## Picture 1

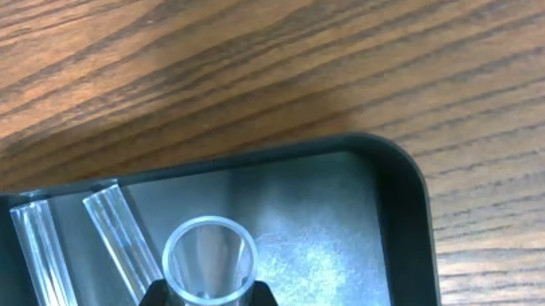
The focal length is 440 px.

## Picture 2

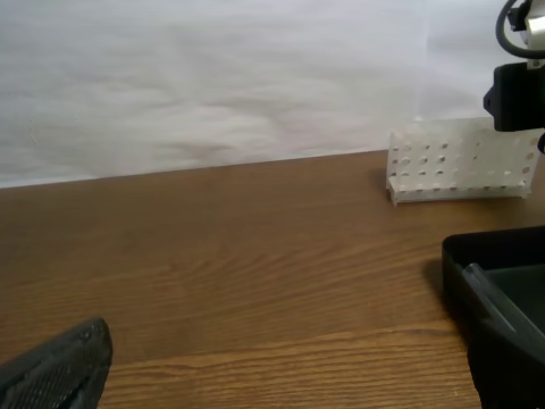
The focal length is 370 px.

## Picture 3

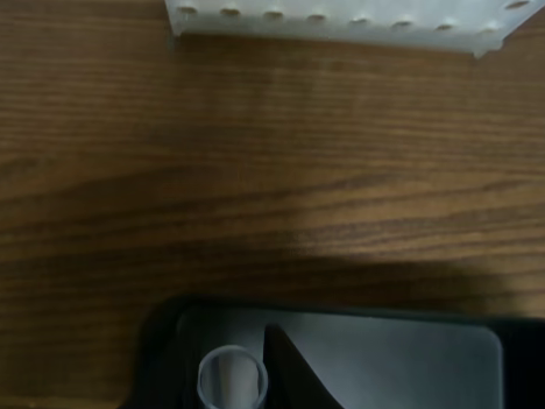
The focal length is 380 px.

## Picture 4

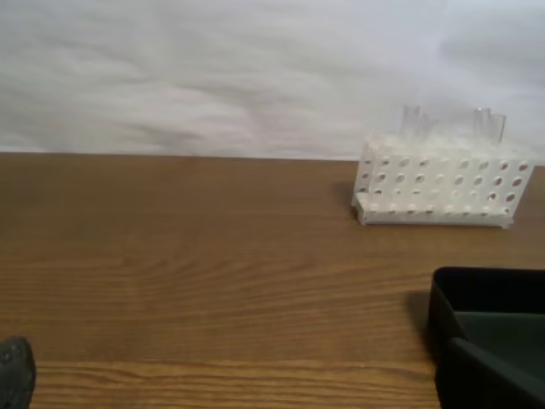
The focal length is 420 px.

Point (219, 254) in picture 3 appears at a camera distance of 19.6cm.
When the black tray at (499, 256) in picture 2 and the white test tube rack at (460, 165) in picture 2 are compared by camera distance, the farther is the white test tube rack.
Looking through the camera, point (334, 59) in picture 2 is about 56.6cm away.
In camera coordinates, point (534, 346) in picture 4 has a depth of 34.7cm.
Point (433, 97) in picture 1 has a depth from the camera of 18.2cm.
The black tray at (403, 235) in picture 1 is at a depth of 16.8cm.
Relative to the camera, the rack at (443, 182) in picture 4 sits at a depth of 47.6cm.
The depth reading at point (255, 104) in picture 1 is 18.6cm.
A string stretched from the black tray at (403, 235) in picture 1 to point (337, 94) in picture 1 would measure 6.0cm.
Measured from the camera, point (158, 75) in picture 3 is 20.8cm away.
